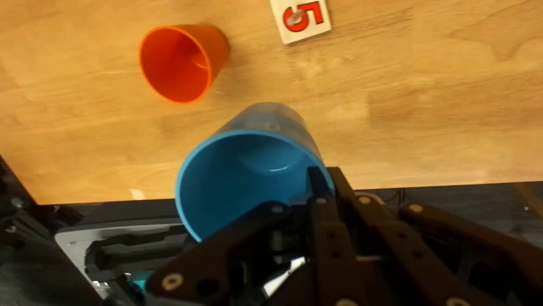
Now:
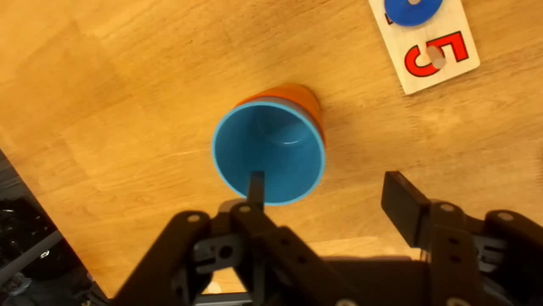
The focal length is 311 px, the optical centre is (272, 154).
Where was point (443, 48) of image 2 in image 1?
[308, 12]
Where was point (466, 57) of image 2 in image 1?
[322, 21]
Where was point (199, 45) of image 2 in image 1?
out of view
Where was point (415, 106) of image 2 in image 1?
[292, 54]
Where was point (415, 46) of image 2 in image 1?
[290, 8]
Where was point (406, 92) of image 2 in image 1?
[284, 41]
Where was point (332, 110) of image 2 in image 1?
[234, 49]
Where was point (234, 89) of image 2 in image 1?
[156, 20]
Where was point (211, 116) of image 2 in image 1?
[137, 42]
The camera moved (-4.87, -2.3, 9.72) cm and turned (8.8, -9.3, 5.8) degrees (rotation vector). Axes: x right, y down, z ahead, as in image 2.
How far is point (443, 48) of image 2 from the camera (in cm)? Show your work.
Match in image 1: (308, 12)
Lens distortion: small
With the camera's turn undone = (308, 12) rotated by (-8.8, 9.3, -5.8) degrees = (345, 58)
Parallax in x = 345 − 443 = -98 px
Pixels from centre = 345 − 272 = 73 px
Depth = (focal length × move right − pixels from centre × move ahead) ÷ parallax = (311 × (-4.87) − 73 × 9.72) ÷ (-98) = (-1514.57 − 709.56) ÷ (-98) = -2224.13 ÷ (-98) = 22.7 cm
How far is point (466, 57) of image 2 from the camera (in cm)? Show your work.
Match in image 1: (322, 21)
Lens distortion: small
With the camera's turn undone = (322, 21) rotated by (-8.8, 9.3, -5.8) degrees = (360, 64)
Parallax in x = 360 − 466 = -106 px
Pixels from centre = 360 − 272 = 88 px
Depth = (focal length × move right − pixels from centre × move ahead) ÷ parallax = (311 × (-4.87) − 88 × 9.72) ÷ (-106) = (-1514.57 − 855.36) ÷ (-106) = -2369.93 ÷ (-106) = 22.4 cm
